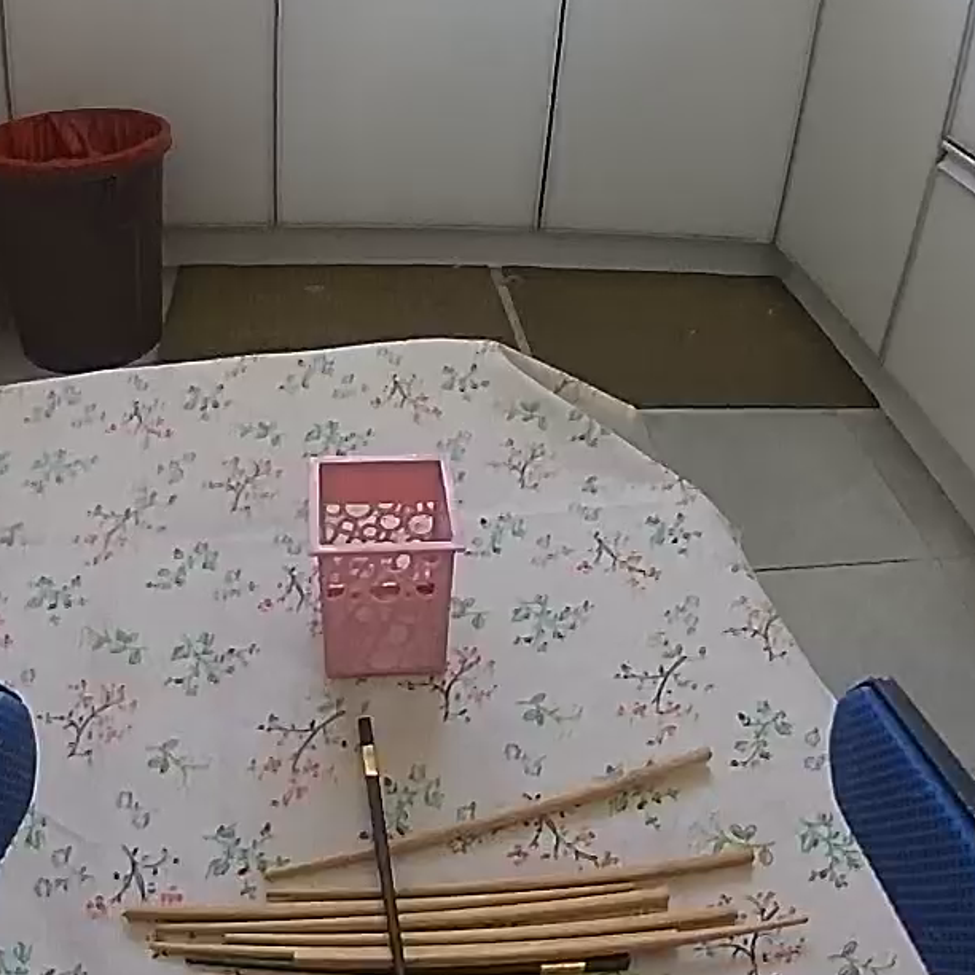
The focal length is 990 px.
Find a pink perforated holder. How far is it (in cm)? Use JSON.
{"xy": [384, 583], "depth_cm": 50.1}
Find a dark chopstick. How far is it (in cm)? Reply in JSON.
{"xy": [387, 886], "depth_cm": 41.8}
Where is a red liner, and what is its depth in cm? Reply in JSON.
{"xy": [72, 139], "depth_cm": 127.6}
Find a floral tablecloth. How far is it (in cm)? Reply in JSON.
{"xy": [58, 559], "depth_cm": 59.9}
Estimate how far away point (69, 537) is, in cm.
61.5
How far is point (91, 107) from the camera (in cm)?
132.6
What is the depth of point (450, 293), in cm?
149.6
